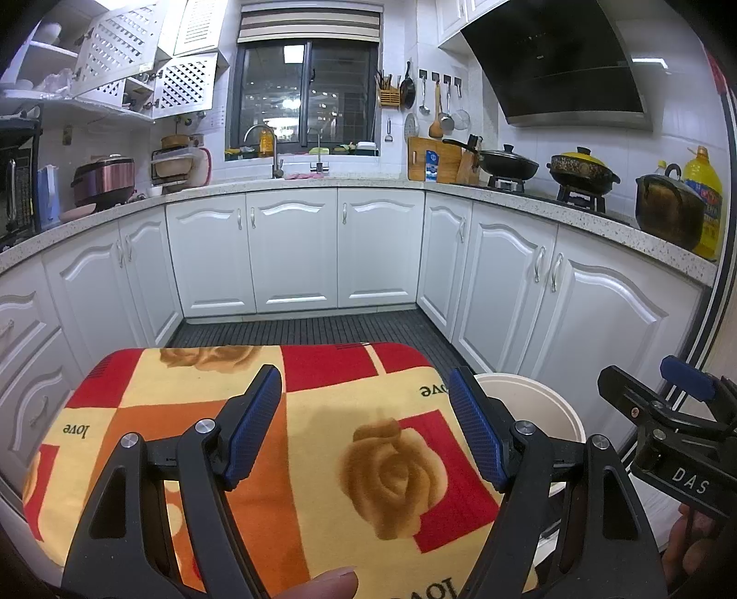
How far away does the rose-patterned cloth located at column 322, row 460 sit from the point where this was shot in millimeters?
253 millimeters
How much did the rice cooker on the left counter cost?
The photo can't tell us that.
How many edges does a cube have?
Twelve edges.
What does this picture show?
A wide-angle view of a kitchen with white cabinets, pots on a stove, and a red, orange and yellow patterned cloth in front of black gripper jaws.
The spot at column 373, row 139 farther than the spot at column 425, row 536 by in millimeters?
1636 millimeters
